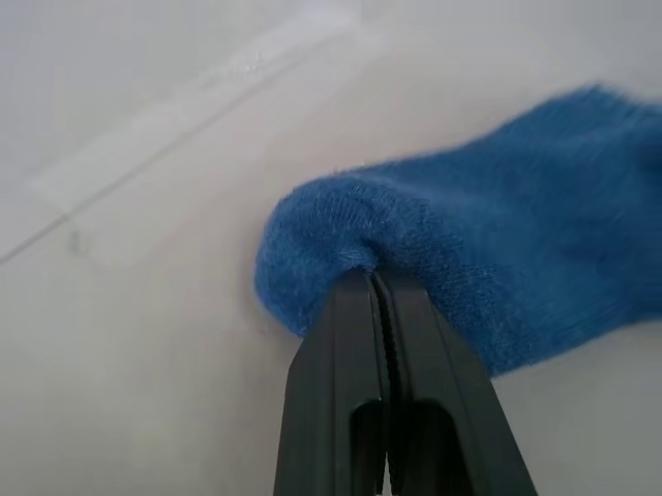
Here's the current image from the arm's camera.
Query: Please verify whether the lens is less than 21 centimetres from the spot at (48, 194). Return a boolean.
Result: true
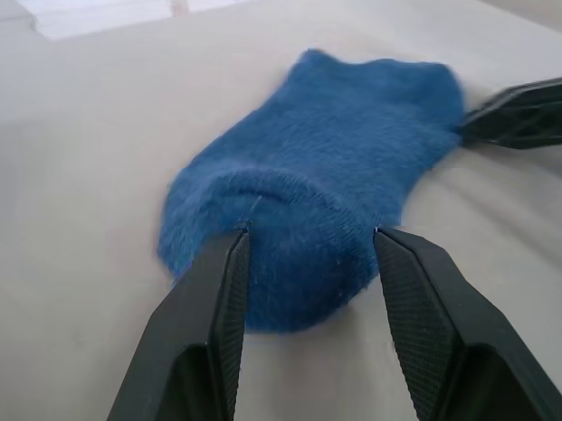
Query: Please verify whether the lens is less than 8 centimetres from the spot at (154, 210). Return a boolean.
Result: false
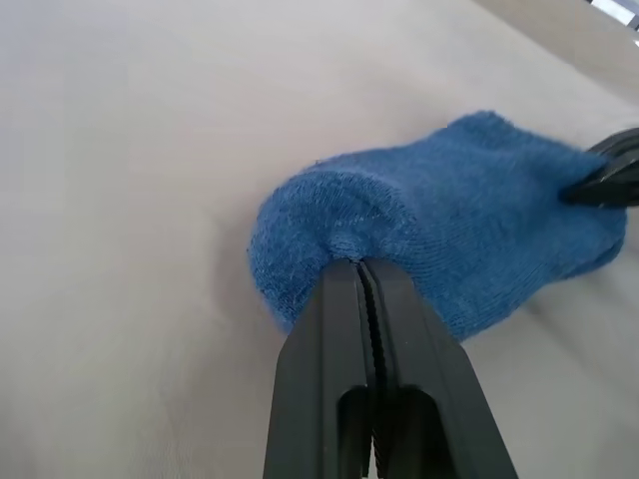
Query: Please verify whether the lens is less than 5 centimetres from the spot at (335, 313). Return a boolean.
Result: false
